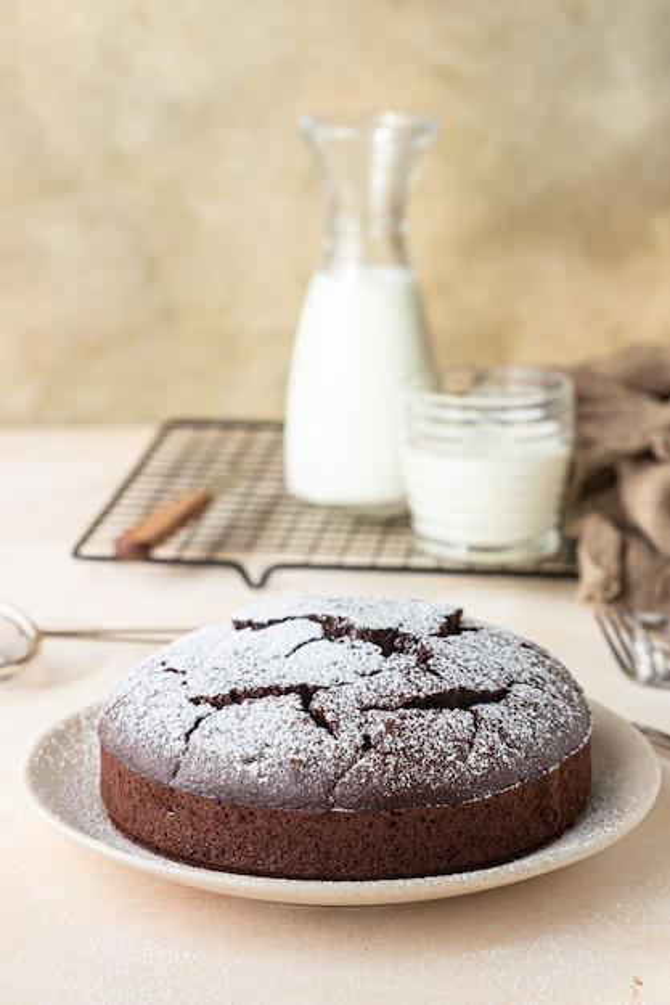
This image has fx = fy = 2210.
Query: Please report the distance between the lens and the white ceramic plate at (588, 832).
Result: Approx. 34 inches
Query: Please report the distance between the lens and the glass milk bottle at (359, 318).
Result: Approx. 49 inches
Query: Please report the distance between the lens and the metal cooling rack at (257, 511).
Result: Approx. 51 inches
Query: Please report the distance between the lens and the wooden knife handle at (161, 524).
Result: Approx. 48 inches
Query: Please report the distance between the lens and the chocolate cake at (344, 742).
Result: Approx. 33 inches
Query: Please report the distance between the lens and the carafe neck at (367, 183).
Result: Approx. 49 inches
